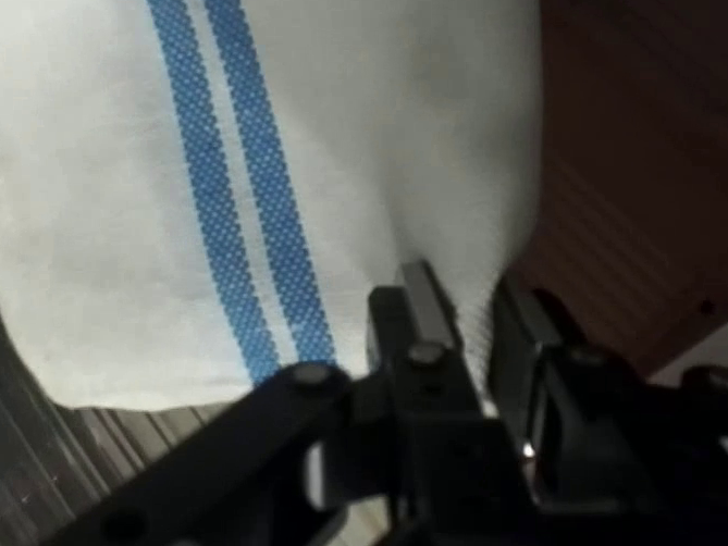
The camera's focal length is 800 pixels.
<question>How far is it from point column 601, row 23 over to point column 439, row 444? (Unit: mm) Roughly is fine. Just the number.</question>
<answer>385</answer>
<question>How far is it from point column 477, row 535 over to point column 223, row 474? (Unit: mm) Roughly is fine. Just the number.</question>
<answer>32</answer>
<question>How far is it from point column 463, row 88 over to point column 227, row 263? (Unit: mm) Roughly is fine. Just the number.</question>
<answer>65</answer>
